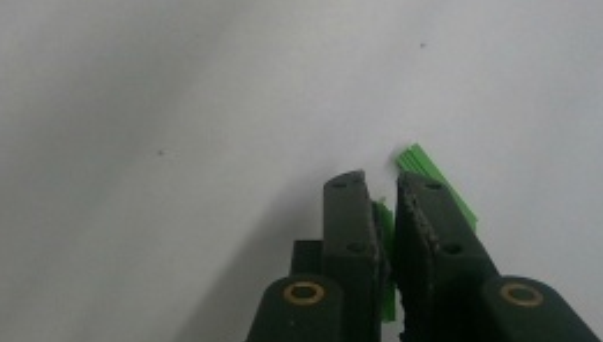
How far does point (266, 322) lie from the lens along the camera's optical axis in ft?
0.217

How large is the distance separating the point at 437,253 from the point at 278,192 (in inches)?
1.99

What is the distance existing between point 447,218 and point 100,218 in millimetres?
76

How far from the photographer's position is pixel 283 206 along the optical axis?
0.118m

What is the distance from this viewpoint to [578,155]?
0.410 ft

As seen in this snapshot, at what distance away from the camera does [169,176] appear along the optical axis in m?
0.119

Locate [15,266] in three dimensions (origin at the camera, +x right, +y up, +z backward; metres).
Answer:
(-0.061, -0.021, -0.111)

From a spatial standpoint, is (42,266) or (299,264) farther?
(42,266)

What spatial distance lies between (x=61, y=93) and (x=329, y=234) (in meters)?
0.080

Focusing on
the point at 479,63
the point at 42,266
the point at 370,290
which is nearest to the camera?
the point at 370,290

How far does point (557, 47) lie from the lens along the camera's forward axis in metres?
0.135

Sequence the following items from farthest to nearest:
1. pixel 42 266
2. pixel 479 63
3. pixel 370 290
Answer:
pixel 479 63
pixel 42 266
pixel 370 290

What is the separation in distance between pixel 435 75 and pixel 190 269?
78 mm

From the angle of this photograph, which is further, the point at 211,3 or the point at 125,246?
the point at 211,3

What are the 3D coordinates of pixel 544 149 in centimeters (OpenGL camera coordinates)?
(6.3, 0.6, -12.5)

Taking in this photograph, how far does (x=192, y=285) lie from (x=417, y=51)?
82 mm

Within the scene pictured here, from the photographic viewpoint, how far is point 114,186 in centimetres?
11.8

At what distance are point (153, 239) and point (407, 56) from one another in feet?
0.257

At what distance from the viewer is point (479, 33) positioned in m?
0.135

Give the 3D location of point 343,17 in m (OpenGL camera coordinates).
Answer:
(0.011, 0.041, -0.134)

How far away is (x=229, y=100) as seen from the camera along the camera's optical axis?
125 mm

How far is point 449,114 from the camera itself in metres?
0.127

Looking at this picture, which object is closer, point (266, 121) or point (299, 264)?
point (299, 264)
